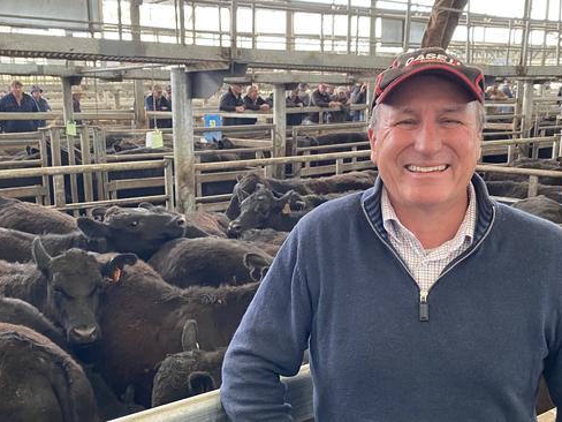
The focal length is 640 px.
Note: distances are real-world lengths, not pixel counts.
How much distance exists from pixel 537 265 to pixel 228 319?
9.50 feet

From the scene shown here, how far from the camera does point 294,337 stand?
1.51m

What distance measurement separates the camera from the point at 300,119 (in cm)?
1566

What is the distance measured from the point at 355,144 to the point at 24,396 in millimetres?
8354

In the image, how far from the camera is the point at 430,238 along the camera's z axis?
5.13 feet

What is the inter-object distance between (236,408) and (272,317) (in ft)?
0.73

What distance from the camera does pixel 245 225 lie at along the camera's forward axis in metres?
6.96

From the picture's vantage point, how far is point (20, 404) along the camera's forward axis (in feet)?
9.46

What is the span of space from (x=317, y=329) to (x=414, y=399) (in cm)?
26

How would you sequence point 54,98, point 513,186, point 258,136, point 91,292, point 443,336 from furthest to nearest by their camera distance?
point 54,98 > point 258,136 > point 513,186 > point 91,292 > point 443,336

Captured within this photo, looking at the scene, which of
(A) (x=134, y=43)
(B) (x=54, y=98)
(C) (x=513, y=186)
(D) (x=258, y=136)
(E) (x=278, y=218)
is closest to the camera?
(A) (x=134, y=43)

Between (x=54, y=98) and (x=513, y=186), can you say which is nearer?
(x=513, y=186)

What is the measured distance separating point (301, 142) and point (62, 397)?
29.3ft

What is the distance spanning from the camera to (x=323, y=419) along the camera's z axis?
1522 mm

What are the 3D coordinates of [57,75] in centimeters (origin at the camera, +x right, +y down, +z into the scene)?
(-314, -189, 886)

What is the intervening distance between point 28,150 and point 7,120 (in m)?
1.87

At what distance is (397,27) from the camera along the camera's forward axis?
1290 cm

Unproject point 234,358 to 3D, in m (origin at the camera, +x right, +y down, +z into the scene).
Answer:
(-0.11, 0.35, 1.53)

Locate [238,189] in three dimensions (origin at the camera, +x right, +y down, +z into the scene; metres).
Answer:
(-0.51, -0.26, 7.81)

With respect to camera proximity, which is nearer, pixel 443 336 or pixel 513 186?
pixel 443 336

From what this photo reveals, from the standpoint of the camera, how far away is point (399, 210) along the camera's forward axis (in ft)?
5.20

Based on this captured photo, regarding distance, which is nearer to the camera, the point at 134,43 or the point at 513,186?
the point at 134,43

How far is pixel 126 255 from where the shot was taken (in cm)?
456
